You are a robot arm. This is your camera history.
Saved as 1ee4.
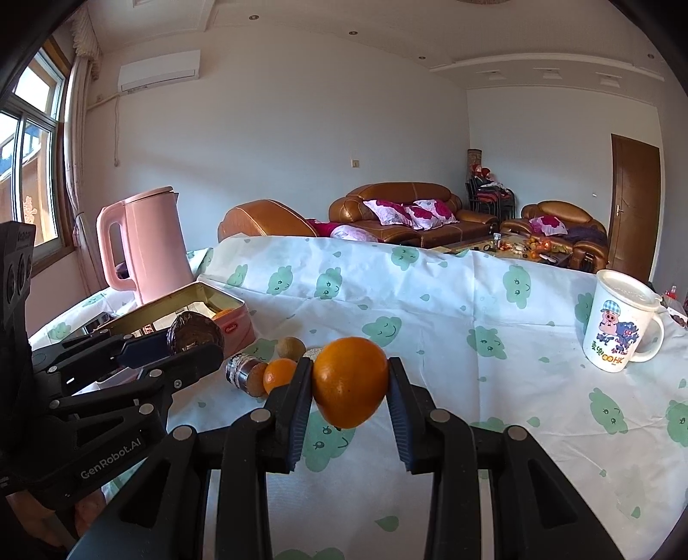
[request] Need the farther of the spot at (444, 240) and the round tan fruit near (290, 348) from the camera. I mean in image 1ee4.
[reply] The spot at (444, 240).
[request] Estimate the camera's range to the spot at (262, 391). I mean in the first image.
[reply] 0.22 metres.
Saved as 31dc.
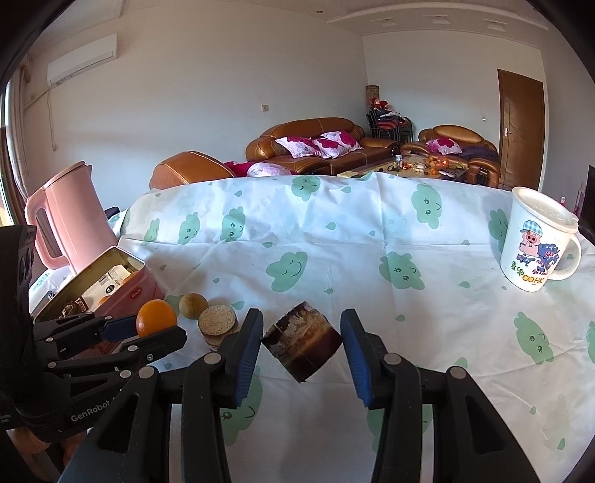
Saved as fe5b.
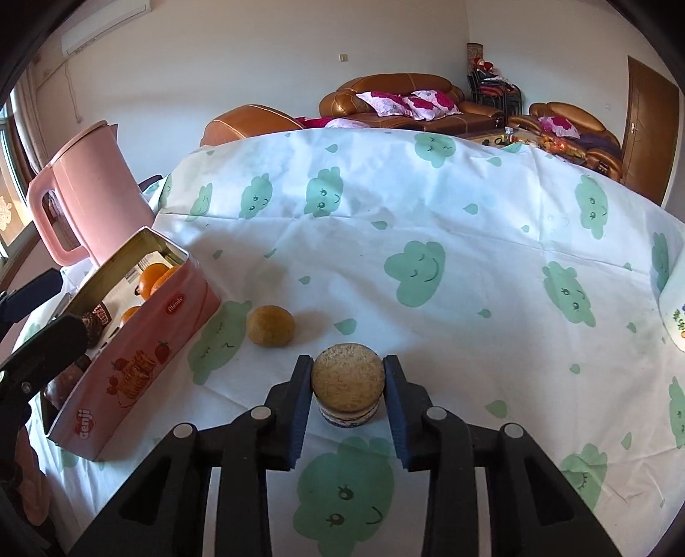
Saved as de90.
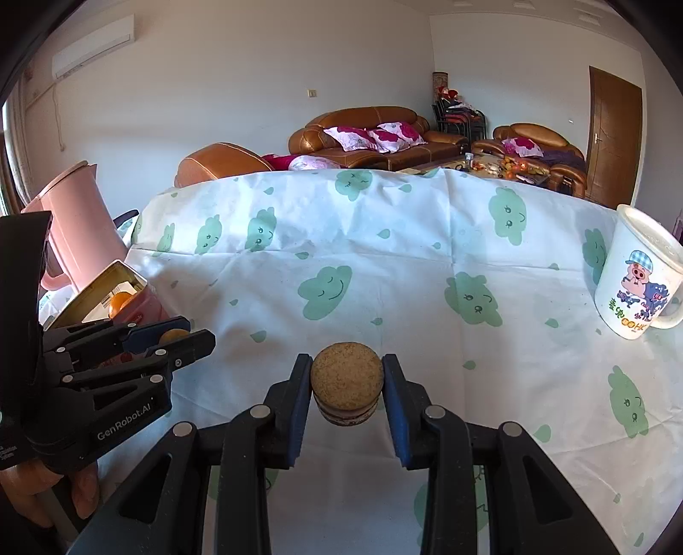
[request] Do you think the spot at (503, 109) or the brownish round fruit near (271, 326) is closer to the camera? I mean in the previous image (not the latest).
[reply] The brownish round fruit near (271, 326).
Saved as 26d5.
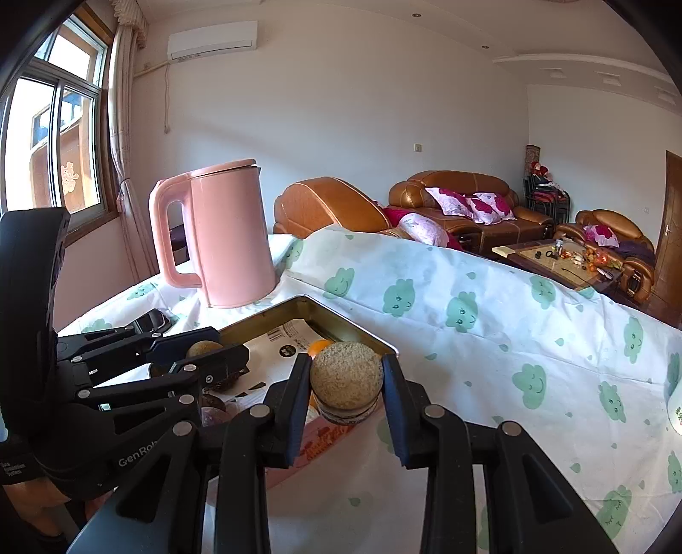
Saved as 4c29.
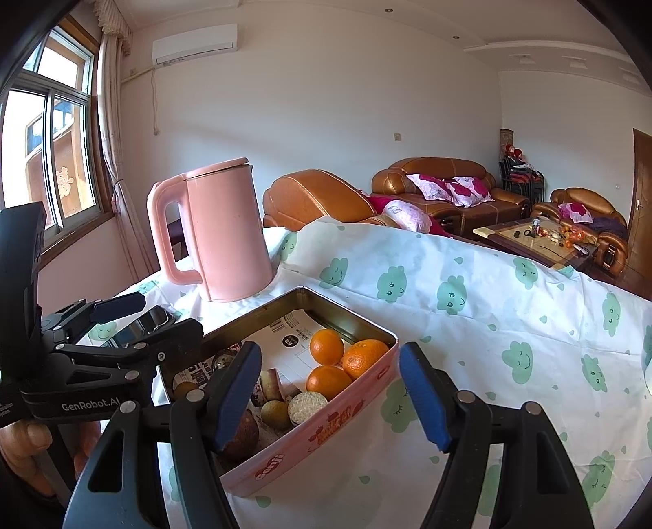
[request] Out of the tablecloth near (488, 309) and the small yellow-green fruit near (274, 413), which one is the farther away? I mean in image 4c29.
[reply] The tablecloth.
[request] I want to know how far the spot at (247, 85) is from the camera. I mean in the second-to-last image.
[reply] 1.65 metres.
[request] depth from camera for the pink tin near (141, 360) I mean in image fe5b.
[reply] 0.14 metres.
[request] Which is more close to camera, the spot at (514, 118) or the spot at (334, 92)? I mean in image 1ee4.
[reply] The spot at (334, 92).
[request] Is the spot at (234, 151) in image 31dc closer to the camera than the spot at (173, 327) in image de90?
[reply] No.
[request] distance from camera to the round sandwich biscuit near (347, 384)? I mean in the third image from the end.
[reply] 0.11 metres.
